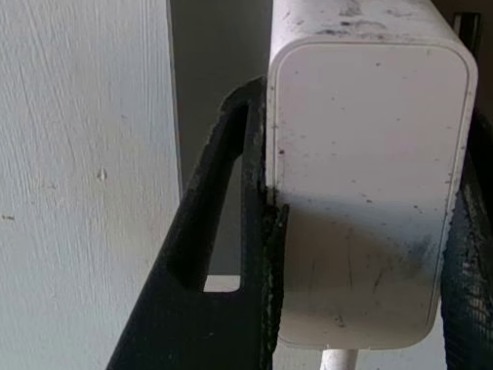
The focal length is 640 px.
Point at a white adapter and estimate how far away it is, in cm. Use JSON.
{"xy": [372, 74], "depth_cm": 9.1}
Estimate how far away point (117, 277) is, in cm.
17.3
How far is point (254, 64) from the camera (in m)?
0.139
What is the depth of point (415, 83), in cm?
9.2
